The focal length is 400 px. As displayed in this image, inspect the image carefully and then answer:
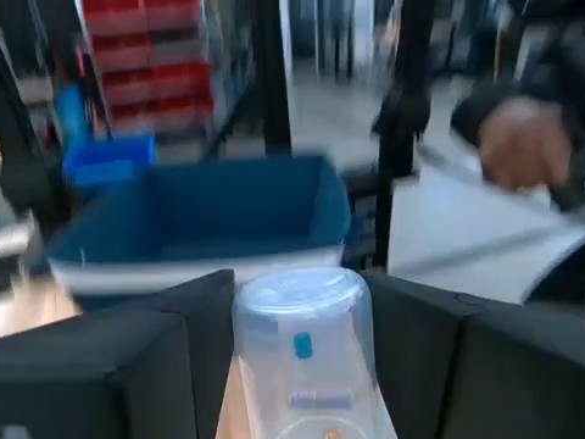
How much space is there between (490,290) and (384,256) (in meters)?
1.058

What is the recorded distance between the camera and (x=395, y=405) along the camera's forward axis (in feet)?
0.292

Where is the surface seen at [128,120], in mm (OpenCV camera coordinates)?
(-1577, -954, 3671)

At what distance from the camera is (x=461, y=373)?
6.8cm

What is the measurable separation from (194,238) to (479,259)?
155.1 centimetres

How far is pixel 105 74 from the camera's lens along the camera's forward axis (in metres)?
3.498

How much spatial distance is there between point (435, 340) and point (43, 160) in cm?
57.4

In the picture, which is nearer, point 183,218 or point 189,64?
point 183,218

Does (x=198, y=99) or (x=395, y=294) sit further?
(x=198, y=99)

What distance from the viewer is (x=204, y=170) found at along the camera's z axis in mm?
556

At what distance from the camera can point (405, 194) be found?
2418 mm

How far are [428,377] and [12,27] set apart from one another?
4.464 metres

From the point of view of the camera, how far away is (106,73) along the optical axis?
3495 mm

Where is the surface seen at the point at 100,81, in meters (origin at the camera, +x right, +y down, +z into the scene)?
(-1.779, -1.281, 3.512)

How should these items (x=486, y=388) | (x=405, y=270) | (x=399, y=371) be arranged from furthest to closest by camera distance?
(x=405, y=270) → (x=399, y=371) → (x=486, y=388)

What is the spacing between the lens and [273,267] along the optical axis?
0.327 meters

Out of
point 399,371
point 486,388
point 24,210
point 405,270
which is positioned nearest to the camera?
point 486,388

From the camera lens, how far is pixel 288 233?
586mm

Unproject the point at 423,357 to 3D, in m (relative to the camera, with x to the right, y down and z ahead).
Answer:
(0.025, 0.027, 0.079)

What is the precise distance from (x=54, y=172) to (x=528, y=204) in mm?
2333

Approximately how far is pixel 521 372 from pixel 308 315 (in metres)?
0.045

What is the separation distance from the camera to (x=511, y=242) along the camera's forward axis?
1895 mm

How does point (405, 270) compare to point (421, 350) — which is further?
point (405, 270)
